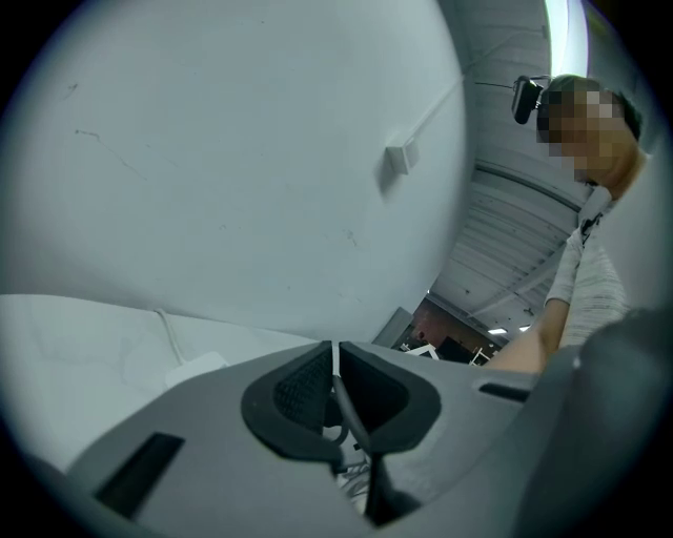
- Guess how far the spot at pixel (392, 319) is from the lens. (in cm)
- Relative to the camera, the spot at pixel (392, 319) sits at a depth of 114.6 cm.
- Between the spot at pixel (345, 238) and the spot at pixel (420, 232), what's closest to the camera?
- Between the spot at pixel (345, 238) and the spot at pixel (420, 232), the one more in the foreground is the spot at pixel (345, 238).
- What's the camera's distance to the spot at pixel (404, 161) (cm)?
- Measured from the camera, the spot at pixel (404, 161) is 34.0 cm away.
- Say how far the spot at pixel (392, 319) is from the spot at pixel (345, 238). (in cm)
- Measured in 3D, the distance from the spot at pixel (392, 319) to the spot at pixel (345, 238) is 97.6 cm.
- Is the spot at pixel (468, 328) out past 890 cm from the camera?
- No
